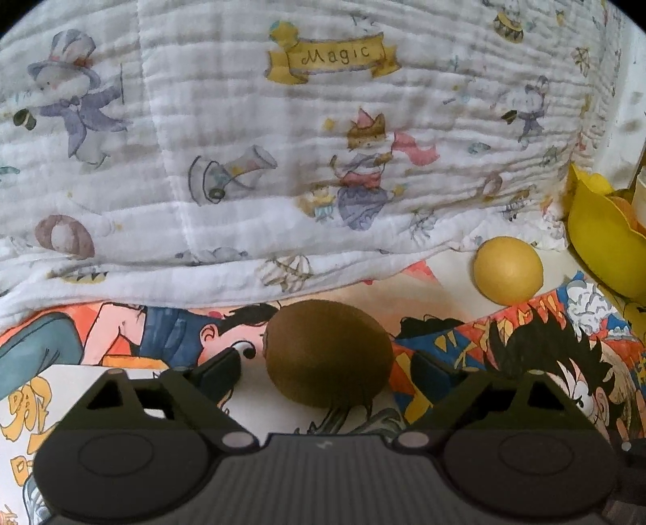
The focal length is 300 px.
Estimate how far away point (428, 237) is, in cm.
23.6
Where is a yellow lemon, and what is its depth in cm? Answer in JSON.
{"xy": [508, 270], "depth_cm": 19.6}
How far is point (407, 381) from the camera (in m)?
0.158
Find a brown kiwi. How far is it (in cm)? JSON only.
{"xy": [328, 358], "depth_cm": 12.5}
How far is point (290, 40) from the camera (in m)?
0.103
